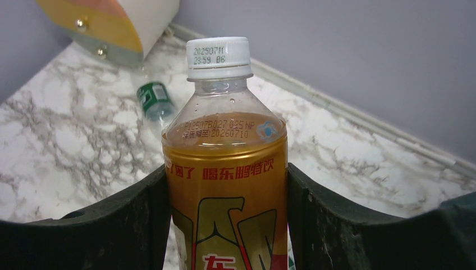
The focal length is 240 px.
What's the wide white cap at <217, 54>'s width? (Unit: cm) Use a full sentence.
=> The estimated width of the wide white cap at <217, 54> is 1.7 centimetres.
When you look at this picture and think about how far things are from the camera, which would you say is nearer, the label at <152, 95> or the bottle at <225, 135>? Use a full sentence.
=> Between the label at <152, 95> and the bottle at <225, 135>, the one more in the foreground is the bottle.
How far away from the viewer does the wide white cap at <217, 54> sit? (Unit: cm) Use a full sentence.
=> Seen from the camera, the wide white cap at <217, 54> lies at a depth of 10.6 centimetres.
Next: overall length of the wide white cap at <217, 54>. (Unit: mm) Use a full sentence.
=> The longest measurement of the wide white cap at <217, 54> is around 29 millimetres.
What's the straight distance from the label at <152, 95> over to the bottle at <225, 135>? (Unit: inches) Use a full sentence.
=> A straight line from the label at <152, 95> to the bottle at <225, 135> would be 17.0 inches long.
